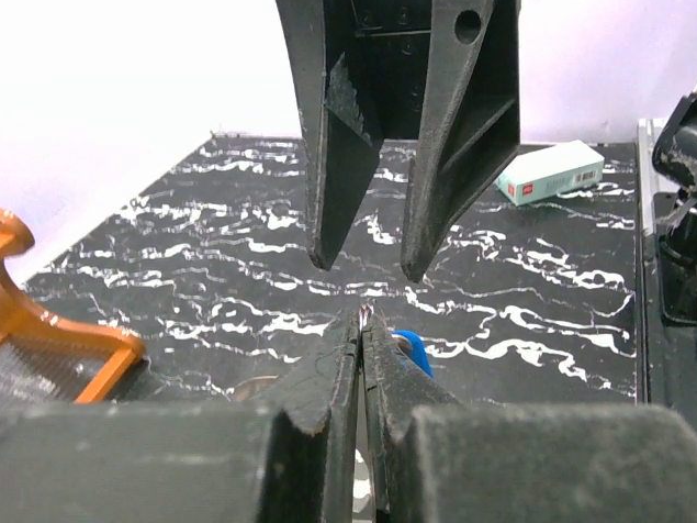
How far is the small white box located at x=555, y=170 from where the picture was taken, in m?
About 0.553 metres from the camera.
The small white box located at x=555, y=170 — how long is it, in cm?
I'd put the small white box located at x=555, y=170 at 12.3 centimetres.
